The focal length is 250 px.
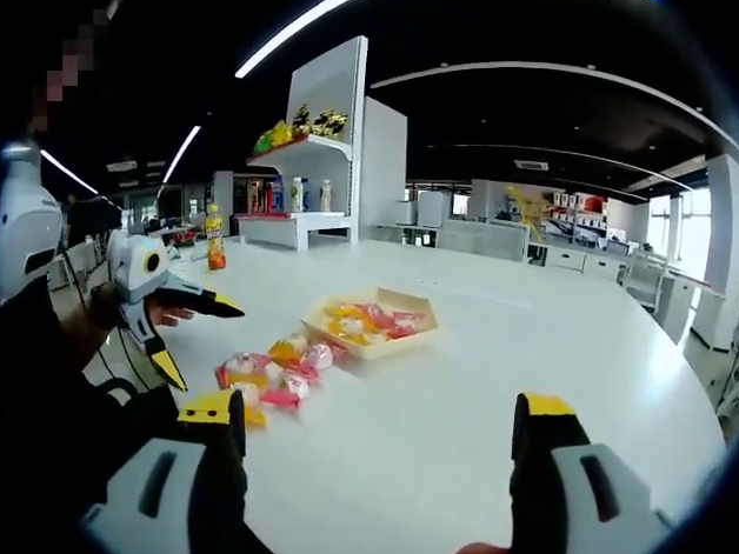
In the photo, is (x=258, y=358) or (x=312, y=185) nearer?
(x=258, y=358)

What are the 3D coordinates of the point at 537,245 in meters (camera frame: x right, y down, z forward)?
(1.604, -0.308, 1.969)

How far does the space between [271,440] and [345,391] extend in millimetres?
102

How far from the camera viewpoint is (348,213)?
4.222ft

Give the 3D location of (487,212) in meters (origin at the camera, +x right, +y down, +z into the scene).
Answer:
(3.289, -1.817, 6.191)

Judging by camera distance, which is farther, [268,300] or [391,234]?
[391,234]

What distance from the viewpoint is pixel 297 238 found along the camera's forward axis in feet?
3.489

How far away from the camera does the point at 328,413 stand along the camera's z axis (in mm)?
217

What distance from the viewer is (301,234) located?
1077 mm

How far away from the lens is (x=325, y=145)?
105.9cm

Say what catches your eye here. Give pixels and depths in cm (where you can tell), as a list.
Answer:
- bowl (370, 327): 35.9 cm
- loose marshmallows (272, 373)

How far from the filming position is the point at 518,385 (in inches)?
9.51

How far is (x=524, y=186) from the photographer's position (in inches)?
219.37

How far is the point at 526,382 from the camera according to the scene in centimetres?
24.3

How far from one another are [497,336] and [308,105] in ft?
5.475

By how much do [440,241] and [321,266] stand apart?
0.726m

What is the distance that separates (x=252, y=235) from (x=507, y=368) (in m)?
1.430

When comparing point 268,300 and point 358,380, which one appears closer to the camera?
point 358,380
